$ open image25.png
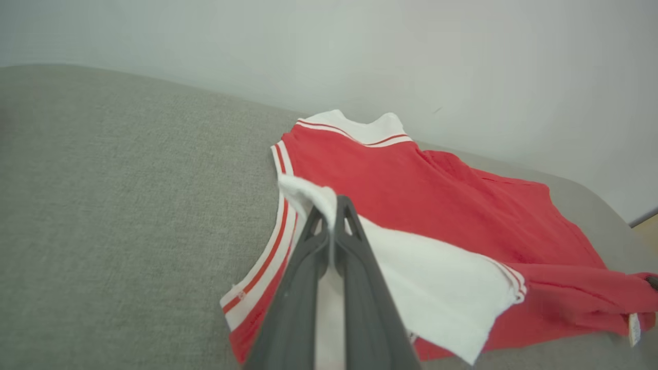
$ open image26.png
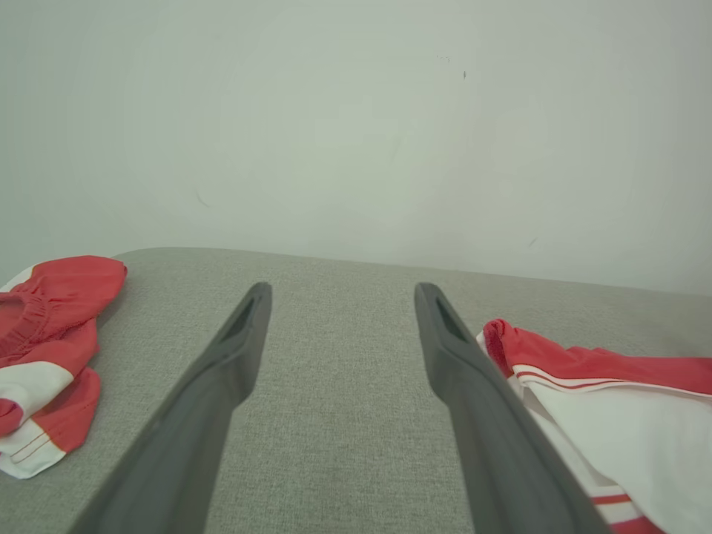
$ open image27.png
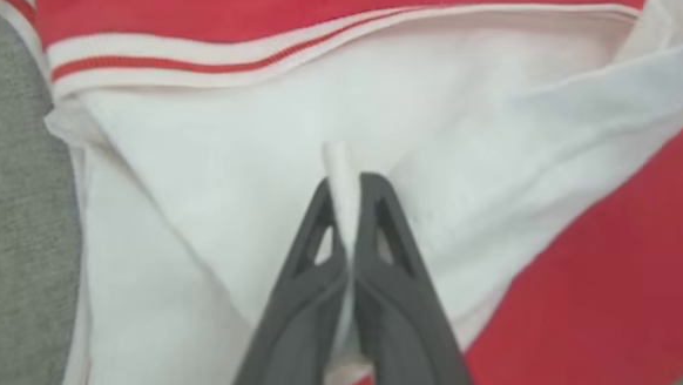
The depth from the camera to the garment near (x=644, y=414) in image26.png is 22.1 cm.
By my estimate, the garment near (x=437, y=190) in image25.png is 26.0 cm from the camera.
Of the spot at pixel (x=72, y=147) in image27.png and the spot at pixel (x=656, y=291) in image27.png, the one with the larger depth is the spot at pixel (x=656, y=291) in image27.png.
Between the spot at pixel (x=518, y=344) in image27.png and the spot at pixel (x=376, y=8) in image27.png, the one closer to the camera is the spot at pixel (x=518, y=344) in image27.png.
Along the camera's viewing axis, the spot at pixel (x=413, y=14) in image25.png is 36.7 cm out.
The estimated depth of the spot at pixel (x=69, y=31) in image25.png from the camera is 32.0 cm.
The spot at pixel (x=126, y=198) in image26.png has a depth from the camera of 55.4 cm.
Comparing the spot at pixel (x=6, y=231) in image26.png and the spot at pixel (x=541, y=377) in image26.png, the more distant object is the spot at pixel (x=6, y=231) in image26.png.
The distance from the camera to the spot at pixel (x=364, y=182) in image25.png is 23.9 cm.
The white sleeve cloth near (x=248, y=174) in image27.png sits 12.9 cm from the camera.
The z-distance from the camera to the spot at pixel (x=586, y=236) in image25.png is 32.0 cm.
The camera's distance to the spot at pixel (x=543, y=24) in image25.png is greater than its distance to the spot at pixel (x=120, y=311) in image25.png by 27.3 cm.
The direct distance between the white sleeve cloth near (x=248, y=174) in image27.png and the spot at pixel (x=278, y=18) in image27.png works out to 4.9 cm.
